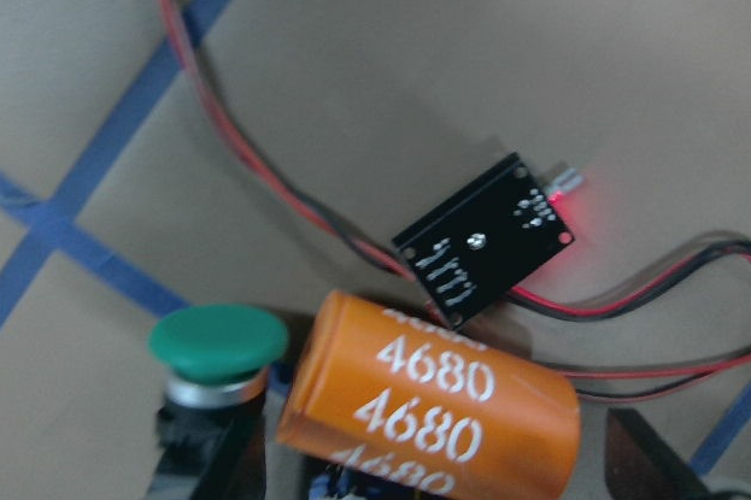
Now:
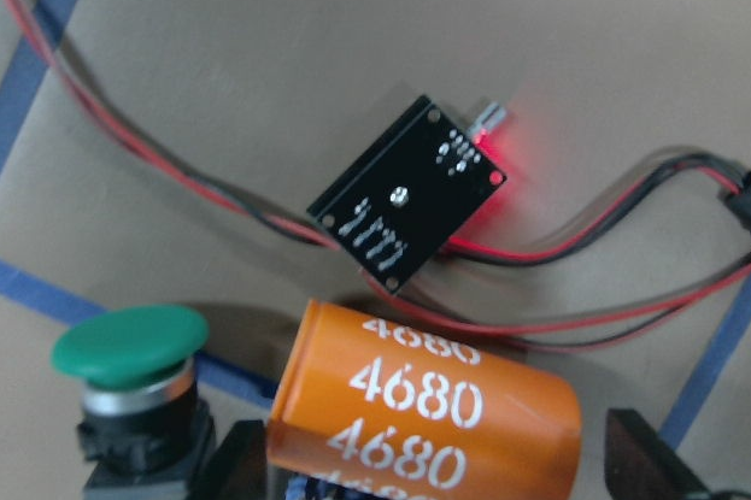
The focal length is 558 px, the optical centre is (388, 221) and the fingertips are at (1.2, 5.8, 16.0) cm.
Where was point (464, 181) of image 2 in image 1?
[537, 236]
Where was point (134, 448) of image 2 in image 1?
[207, 441]
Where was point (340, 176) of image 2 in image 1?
[427, 214]
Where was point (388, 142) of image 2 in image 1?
[475, 190]
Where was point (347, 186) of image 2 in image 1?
[432, 223]
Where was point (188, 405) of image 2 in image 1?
[257, 407]
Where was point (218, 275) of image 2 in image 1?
[295, 285]
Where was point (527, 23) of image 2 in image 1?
[613, 100]
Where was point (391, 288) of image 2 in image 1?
[454, 324]
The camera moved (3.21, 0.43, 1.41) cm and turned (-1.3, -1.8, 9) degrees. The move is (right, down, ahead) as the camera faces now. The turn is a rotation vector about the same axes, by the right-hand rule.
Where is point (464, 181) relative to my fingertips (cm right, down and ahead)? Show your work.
Same point in image 1: (537, 236)
Lens distortion: small
With the camera's turn undone = (537, 236) rotated by (1.3, 1.8, -9) degrees = (555, 198)
Disparity in x = 555 - 464 = 91 px
Pixels from centre = 555 - 388 = 167 px
Depth = (focal length * move right - pixels from centre * move ahead) / disparity = (558 * 3.21 - 167 * 1.41) / 91 = (1791.18 - 235.47) / 91 = 1555.71 / 91 = 17.1 cm
Right of the camera = (x - centre x) * depth / focal length = (464 - 388) * 17.1 / 558 = 2.3 cm
Down from the camera = (y - centre y) * depth / focal length = (181 - 221) * 17.1 / 558 = -1.2 cm
Offset = (right, down, depth) - fingertips = (2.3, -1.2, 17.1) - (1.2, 5.8, 16.0) = (1.1, -7.0, 1.1) cm
Between the fingers? no
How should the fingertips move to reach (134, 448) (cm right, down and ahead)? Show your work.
Same point in image 1: (207, 441)
Lens distortion: small
With the camera's turn undone = (207, 441) rotated by (1.3, 1.8, -9) degrees = (263, 448)
Disparity in x = 263 - 134 = 129 px
Pixels from centre = 263 - 388 = -125 px
Depth = (focal length * move right - pixels from centre * move ahead) / disparity = (558 * 3.21 - (-125) * 1.41) / 129 = (1791.18 - (-176.25)) / 129 = 1967.43 / 129 = 15.3 cm
Right of the camera = (x - centre x) * depth / focal length = (134 - 388) * 15.3 / 558 = -7.0 cm
Down from the camera = (y - centre y) * depth / focal length = (448 - 221) * 15.3 / 558 = 6.2 cm
Offset = (right, down, depth) - fingertips = (-7.0, 6.2, 15.3) - (1.2, 5.8, 16.0) = (-8.2, 0.4, -0.7) cm
Between the fingers? no
